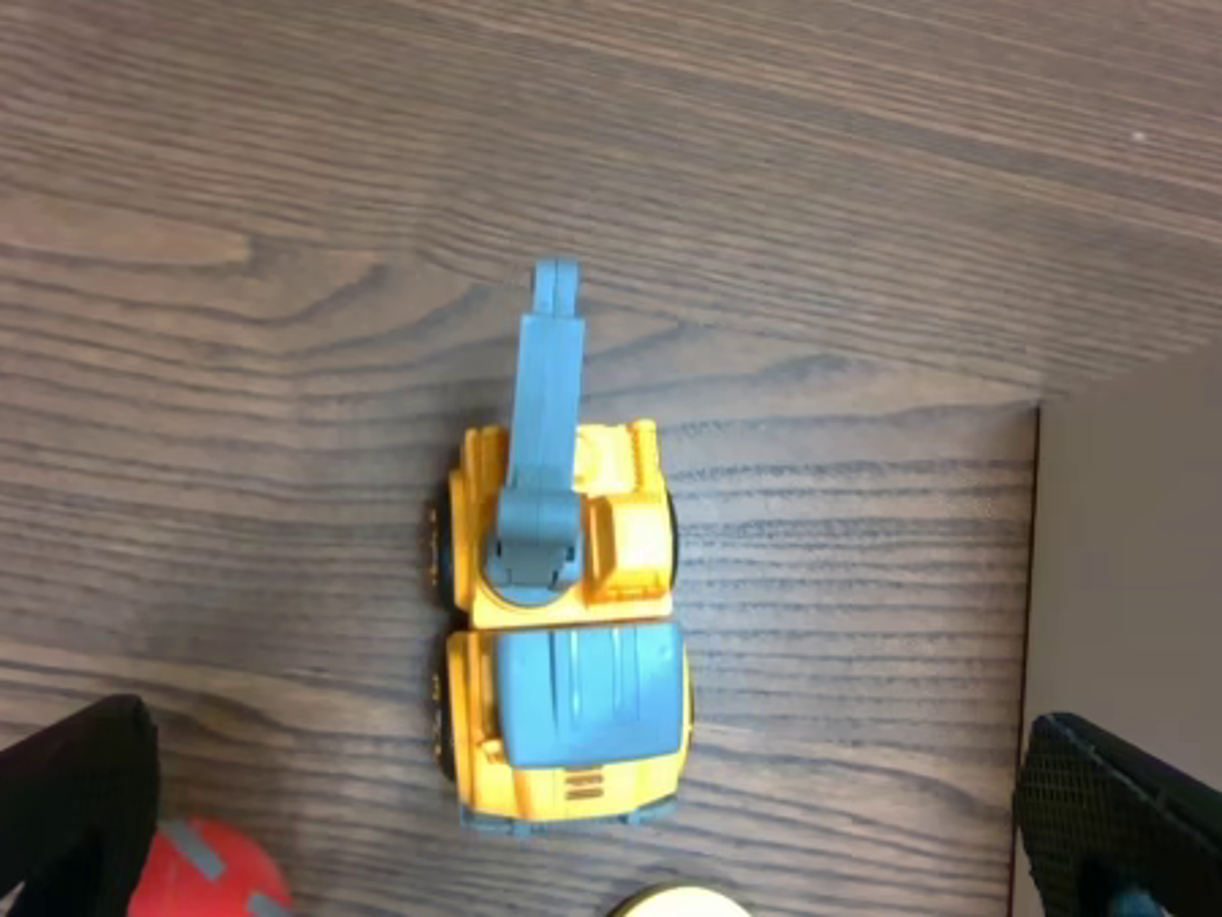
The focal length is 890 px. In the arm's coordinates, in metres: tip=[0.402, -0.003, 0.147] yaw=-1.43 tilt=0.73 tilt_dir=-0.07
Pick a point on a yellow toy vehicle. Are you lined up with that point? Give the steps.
Yellow toy vehicle: at (564, 689)
Spot straight below the gripper: (511, 701)
Offset right in the image ~ 0.010 m
Offset up in the image ~ 0.003 m
Image right, in the arm's axes = (cos(yaw), sin(yaw)) = (cos(-1.43), sin(-1.43)) = (0.140, -0.990)
Image up, in the arm's axes = (-sin(yaw), cos(yaw)) = (0.990, 0.140)
Move = offset right * image right + offset up * image up = 0.010 * (0.140, -0.990) + 0.003 * (0.990, 0.140) = (0.004, -0.009) m
Goal = tip + move = (0.402, -0.003) + (0.004, -0.009) = (0.406, -0.012) m
Length of the move = sqrt(0.004**2 + (-0.009)**2) = 0.010 m
Lined up (within 0.02 m)? 0.010 < 0.02, so yes
